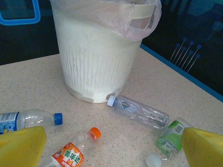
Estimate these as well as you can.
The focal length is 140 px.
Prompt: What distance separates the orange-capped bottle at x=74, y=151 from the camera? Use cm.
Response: 27.5 cm, roughly.

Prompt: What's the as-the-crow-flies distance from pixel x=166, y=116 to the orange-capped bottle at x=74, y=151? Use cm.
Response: Straight line: 25.8 cm.

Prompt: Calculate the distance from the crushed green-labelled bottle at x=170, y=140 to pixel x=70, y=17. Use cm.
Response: Just about 34.7 cm.

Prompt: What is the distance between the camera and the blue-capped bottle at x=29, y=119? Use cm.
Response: Around 32.0 cm.

